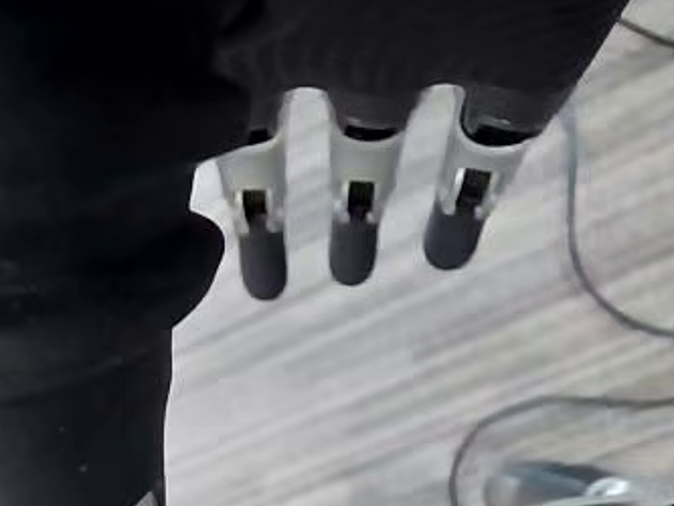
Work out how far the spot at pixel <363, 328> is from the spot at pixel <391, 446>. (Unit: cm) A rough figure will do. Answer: 12 centimetres
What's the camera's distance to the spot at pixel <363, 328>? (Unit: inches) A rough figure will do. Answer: 23 inches
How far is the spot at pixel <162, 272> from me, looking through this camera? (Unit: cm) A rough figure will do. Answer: 6 centimetres
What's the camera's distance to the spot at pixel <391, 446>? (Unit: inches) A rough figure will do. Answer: 22 inches
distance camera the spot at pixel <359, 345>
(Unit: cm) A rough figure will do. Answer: 59 centimetres
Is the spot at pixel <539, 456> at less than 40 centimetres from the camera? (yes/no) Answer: no
